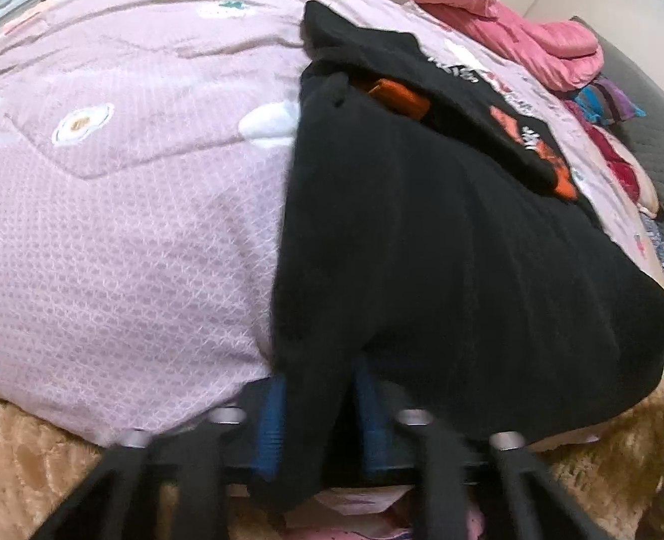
Input: Where in the image do you see a black knit garment, and how far from the camera (in centimetres)?
Output: (445, 276), 13 centimeters
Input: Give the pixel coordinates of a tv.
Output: There isn't a tv in this view.
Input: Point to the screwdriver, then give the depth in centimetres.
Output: I'd need a view that shows the screwdriver, and this one doesn't.
Input: For this image, is the camera closer to pixel (169, 132) or not, when compared with pixel (263, 91)?
Output: Yes
